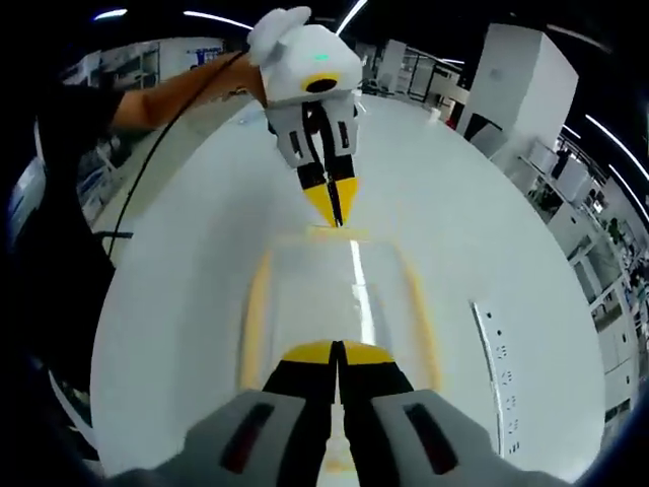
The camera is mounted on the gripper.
Prompt: i need the depth for the spot at pixel (505, 318)
Tell me briefly.
Response: Roughly 25.4 cm.

Prompt: Between the spot at pixel (452, 136) and the spot at pixel (447, 264), which is further from where the shot was taken? Tell me briefly.
Response: the spot at pixel (452, 136)

Prompt: Does the spot at pixel (469, 348) lie beyond 50 cm of the camera?
Response: no

Prompt: How far apart, point to point, are the spot at pixel (421, 148) and the spot at pixel (469, 348)? Tell me briefly.
Response: About 64.7 cm.

Prompt: How long would a straight line from the spot at pixel (448, 329) to the spot at pixel (452, 136) be? Tell me briefly.
Response: It comes to 109.2 cm.

